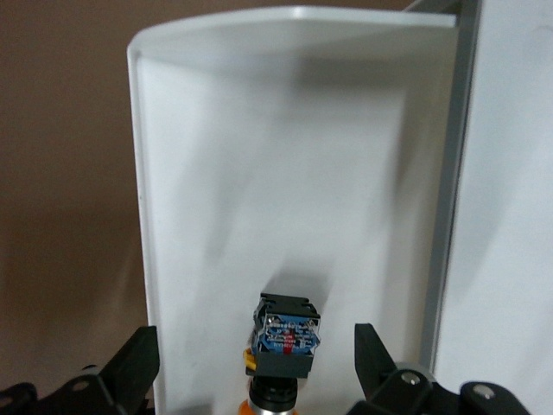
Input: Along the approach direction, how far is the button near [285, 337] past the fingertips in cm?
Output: 6.4 centimetres
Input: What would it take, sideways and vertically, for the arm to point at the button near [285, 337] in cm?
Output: 1.6 centimetres right; 3.7 centimetres down
